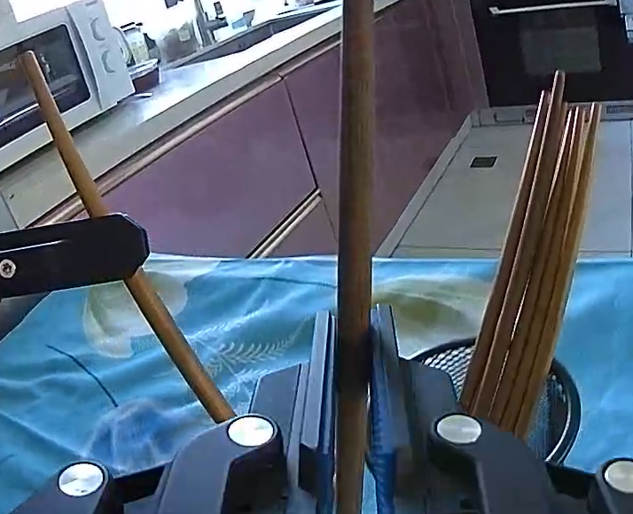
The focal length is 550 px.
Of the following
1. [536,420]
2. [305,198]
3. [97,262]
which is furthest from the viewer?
[305,198]

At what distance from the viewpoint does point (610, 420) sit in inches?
10.47

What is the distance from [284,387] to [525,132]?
95.20 inches

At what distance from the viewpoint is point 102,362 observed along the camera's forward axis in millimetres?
456

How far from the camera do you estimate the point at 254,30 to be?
65.16 inches

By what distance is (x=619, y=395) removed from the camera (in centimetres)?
27.7

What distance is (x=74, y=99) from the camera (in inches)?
37.48

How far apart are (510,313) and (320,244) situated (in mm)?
1161

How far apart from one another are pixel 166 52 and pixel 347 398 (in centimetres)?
158.5

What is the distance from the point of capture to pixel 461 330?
14.49 inches

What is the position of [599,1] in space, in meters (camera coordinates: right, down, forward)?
(1.156, -1.018, 1.821)

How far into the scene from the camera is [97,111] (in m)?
1.00

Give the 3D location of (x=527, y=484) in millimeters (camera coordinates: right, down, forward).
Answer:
(28, 32, 66)

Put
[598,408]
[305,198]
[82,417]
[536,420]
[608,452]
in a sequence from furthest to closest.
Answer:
[305,198]
[82,417]
[598,408]
[608,452]
[536,420]

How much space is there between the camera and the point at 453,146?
88.20 inches

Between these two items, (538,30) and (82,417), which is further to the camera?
(538,30)

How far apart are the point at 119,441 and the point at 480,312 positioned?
27.8 cm

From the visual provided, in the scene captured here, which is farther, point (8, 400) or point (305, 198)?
point (305, 198)

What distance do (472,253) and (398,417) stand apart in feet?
5.42

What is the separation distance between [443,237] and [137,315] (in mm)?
1414

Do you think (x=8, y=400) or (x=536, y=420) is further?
(x=8, y=400)

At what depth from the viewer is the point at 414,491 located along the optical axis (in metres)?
0.07

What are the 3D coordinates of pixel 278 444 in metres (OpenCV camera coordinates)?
(-0.006, 0.028, 0.079)
